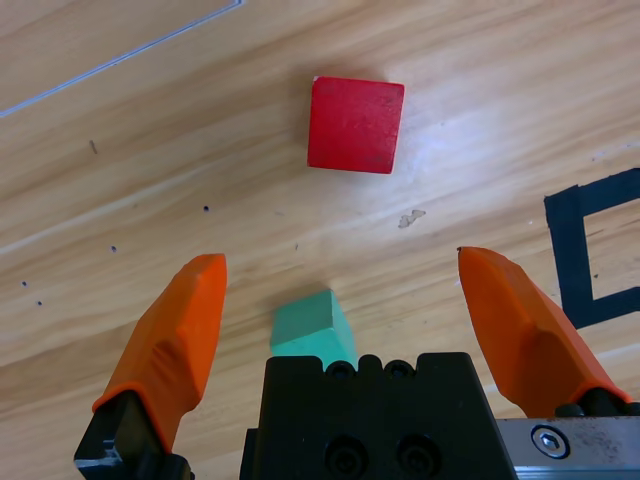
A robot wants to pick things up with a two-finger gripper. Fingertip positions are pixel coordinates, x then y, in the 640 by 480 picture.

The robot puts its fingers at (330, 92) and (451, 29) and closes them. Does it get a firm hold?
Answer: No

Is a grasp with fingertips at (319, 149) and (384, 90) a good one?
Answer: No

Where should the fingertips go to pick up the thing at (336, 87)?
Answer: [[289, 113], [409, 126]]

